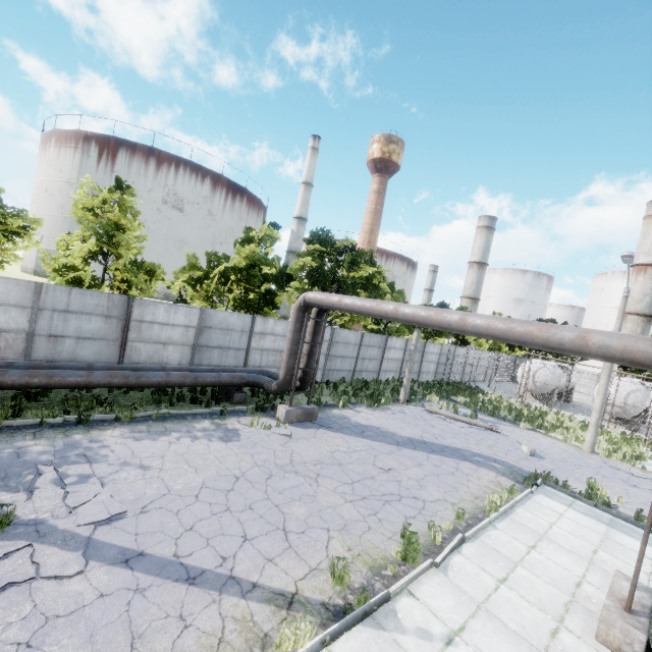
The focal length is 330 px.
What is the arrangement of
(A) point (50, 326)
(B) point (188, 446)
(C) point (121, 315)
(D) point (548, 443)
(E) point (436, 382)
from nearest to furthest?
(B) point (188, 446), (A) point (50, 326), (C) point (121, 315), (D) point (548, 443), (E) point (436, 382)

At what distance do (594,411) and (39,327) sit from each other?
25.8m

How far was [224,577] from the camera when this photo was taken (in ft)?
18.0

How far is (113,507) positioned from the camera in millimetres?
6449

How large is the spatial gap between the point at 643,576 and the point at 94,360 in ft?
59.8

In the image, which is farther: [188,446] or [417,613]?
[188,446]

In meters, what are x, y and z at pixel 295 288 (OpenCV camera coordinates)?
(-1.94, -2.40, 21.02)

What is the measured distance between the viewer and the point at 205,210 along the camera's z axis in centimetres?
7400

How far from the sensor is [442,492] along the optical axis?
9.91 meters

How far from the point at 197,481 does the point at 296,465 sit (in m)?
2.94

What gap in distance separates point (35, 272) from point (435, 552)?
296 ft

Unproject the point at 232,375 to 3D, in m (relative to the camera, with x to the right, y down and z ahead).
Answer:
(-3.98, 2.11, 13.93)

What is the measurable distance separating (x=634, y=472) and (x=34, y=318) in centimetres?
2653

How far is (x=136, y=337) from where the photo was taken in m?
13.8

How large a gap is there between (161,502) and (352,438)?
7.46 metres

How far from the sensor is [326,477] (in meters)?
9.45

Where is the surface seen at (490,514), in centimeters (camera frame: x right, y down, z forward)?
(456, 524, 903)

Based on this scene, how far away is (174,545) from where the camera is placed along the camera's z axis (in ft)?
19.5

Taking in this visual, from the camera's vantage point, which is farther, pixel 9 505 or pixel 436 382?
pixel 436 382

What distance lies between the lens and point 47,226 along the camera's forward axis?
6800cm

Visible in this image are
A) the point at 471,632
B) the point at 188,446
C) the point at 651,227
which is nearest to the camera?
the point at 471,632

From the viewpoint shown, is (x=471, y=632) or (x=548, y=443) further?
(x=548, y=443)

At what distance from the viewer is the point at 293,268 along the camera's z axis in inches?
818
